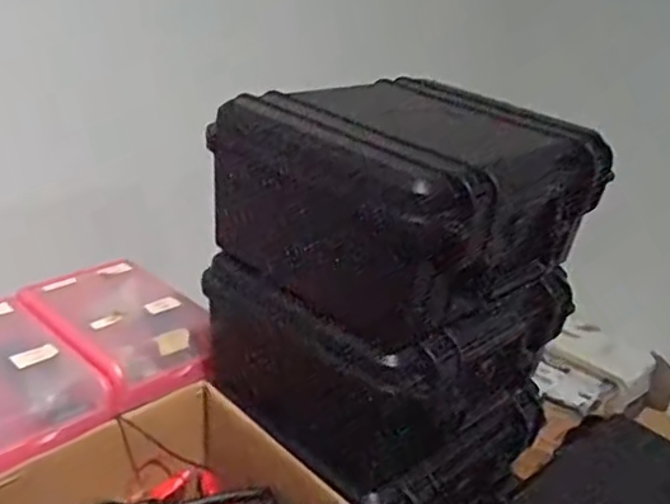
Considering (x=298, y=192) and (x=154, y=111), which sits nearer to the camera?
(x=298, y=192)

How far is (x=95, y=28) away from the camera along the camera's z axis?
0.758 meters

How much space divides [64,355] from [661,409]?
5.831 ft

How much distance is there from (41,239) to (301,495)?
0.465m

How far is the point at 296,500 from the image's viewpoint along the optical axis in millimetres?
564

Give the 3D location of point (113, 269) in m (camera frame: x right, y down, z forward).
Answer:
(-0.233, 0.018, 0.764)

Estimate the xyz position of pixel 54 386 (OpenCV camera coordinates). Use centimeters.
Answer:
(-23.6, 11.3, 60.8)

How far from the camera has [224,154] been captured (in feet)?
1.856

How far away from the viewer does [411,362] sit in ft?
1.752

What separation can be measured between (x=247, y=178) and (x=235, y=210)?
0.030 m

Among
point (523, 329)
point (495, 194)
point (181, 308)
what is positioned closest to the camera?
point (495, 194)

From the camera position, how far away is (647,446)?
0.665m

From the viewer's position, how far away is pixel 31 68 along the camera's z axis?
2.548ft

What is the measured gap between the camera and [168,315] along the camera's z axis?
2.319 feet

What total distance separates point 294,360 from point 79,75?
0.411 metres

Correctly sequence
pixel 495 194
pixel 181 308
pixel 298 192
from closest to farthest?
pixel 495 194 → pixel 298 192 → pixel 181 308

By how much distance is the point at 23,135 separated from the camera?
0.800 m

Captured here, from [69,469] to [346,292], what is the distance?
0.252 metres

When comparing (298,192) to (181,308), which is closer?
(298,192)

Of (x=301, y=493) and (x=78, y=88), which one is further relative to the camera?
(x=78, y=88)

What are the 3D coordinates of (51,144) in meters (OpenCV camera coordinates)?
(-0.311, -0.118, 0.800)

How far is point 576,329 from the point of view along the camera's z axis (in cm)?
202.7

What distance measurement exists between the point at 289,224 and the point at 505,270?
16.5 cm
